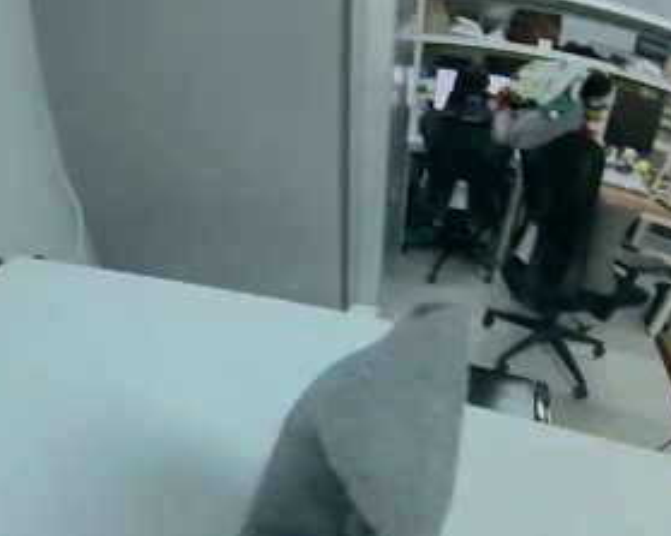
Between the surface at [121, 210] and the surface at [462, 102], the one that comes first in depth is the surface at [121, 210].
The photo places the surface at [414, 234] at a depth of 2.54 m.
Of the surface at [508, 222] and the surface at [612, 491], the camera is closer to the surface at [612, 491].
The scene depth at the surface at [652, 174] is 1.83 m.
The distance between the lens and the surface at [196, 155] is 0.52 m.
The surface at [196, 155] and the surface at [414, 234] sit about 2.15 m from each other.
